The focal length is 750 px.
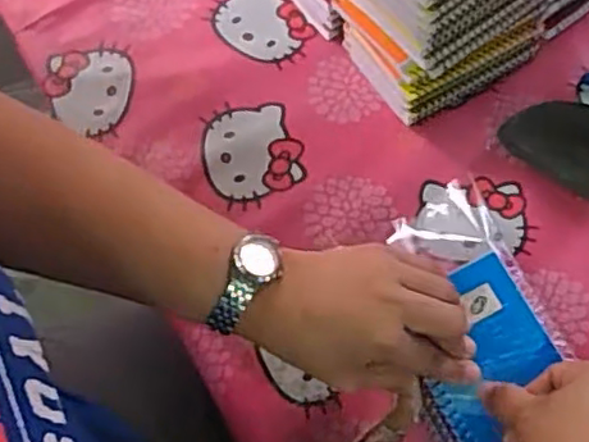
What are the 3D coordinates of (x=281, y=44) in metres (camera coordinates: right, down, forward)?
(-0.010, -0.146, 0.621)

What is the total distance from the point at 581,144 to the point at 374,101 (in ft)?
0.540

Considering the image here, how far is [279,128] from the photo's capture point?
0.588m

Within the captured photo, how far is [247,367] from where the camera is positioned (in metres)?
0.513

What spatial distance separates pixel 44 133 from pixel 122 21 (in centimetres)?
27.1

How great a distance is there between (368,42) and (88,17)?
0.778 feet

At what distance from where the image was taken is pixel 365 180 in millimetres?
565

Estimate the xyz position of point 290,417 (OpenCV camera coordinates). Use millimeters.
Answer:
(-1, 127, 500)

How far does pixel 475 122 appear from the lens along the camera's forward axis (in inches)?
22.83

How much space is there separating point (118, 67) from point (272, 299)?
0.932ft

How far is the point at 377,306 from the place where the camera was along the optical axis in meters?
0.402

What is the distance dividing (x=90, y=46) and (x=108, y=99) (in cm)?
5.4

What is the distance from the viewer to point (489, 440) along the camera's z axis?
428mm

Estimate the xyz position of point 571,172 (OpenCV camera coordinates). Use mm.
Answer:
(205, -36, 537)

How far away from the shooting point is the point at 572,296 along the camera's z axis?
0.520 metres

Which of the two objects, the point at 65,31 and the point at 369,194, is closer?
the point at 369,194

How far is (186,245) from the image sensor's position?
0.411 meters

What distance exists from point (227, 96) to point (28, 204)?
0.236 meters

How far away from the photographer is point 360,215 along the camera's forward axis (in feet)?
1.808
